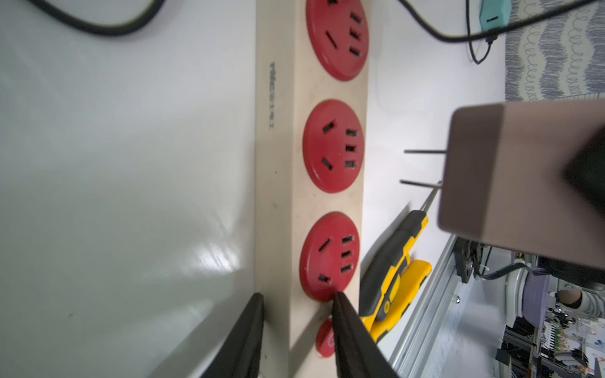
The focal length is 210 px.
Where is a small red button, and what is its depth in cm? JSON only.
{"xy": [324, 340], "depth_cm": 9.0}
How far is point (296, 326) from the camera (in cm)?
8.3
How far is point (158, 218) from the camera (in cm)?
7.4
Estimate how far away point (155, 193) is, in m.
0.073
